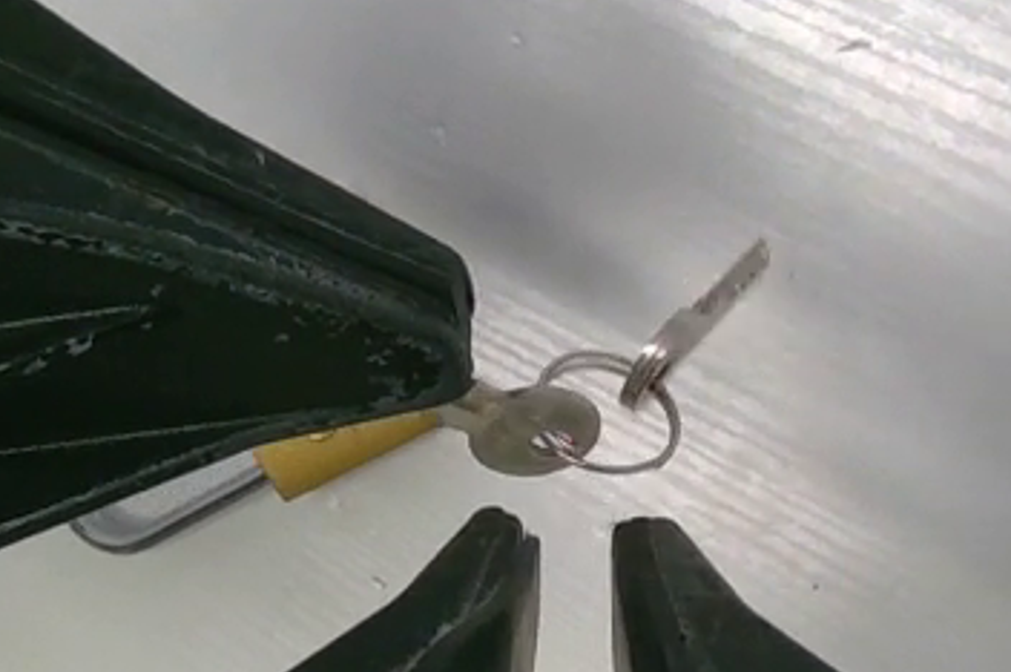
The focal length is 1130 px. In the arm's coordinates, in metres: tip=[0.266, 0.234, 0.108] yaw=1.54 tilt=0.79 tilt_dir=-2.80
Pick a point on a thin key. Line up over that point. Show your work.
Thin key: at (676, 340)
Where the gripper would land: (737, 415)
Gap right in the image ≈ -0.013 m
Gap up in the image ≈ 0.016 m
Image right, in the arm's axes = (cos(yaw), sin(yaw)) = (cos(1.54), sin(1.54)) = (0.031, 1.000)
Image up, in the arm's axes = (-sin(yaw), cos(yaw)) = (-1.000, 0.031)
Move = gap right × image right + gap up × image up = -0.013 × (0.031, 1.000) + 0.016 × (-1.000, 0.031) = (-0.016, -0.013) m
Target = tip + move = (0.266, 0.234) + (-0.016, -0.013) = (0.250, 0.221) m
Distance to move = √((-0.016)² + (-0.013)²) = 0.021 m
Lined up already (within 0.02 m)? 0.021 ≥ 0.02, so no
